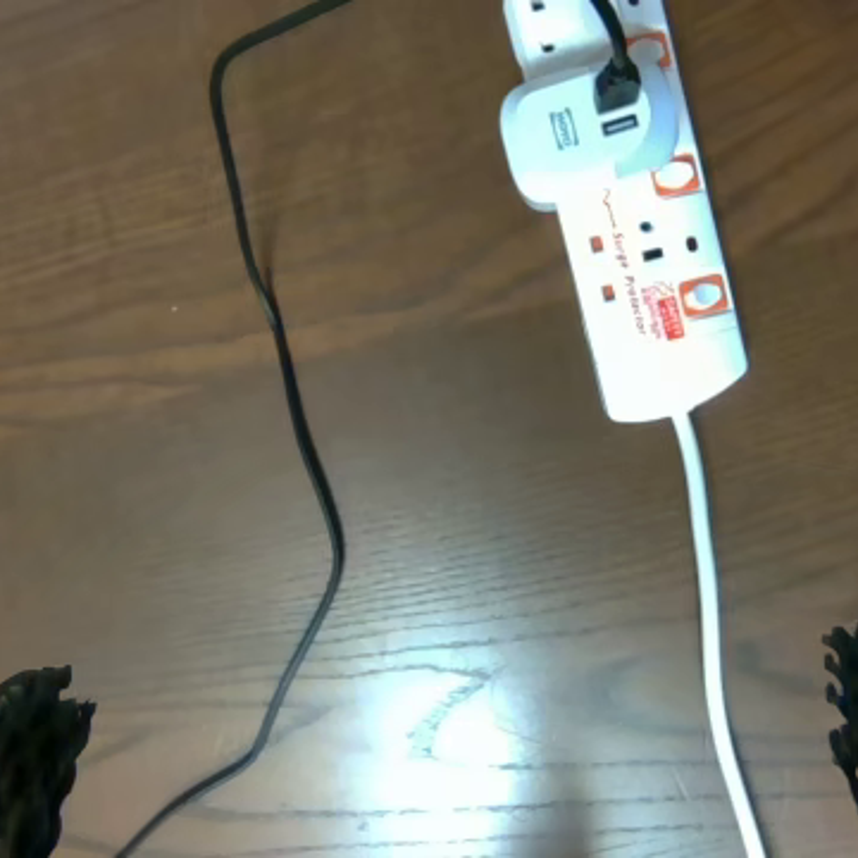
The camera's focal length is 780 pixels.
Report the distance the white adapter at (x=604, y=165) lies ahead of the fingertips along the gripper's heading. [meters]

0.251 meters.

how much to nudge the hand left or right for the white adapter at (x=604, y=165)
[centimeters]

Around 7.0 centimeters right.

